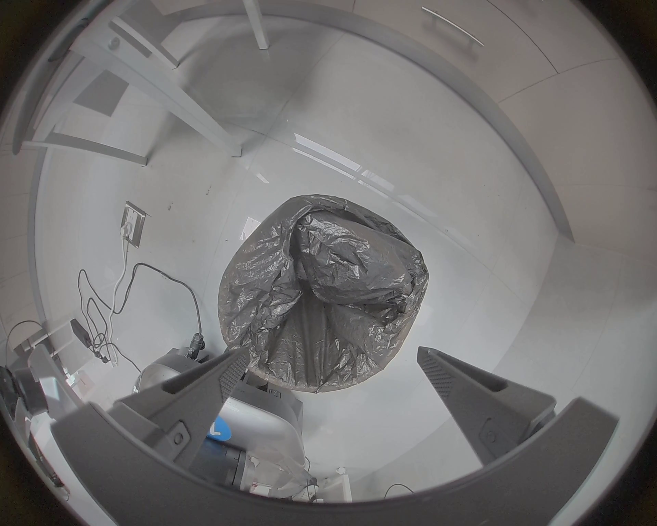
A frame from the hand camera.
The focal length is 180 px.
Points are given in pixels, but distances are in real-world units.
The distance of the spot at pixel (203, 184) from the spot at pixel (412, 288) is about 19 inches.
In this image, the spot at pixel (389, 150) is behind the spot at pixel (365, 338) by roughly 6 inches.
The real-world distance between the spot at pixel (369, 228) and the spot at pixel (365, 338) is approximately 5 inches.
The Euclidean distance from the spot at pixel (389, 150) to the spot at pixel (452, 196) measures 8 inches.
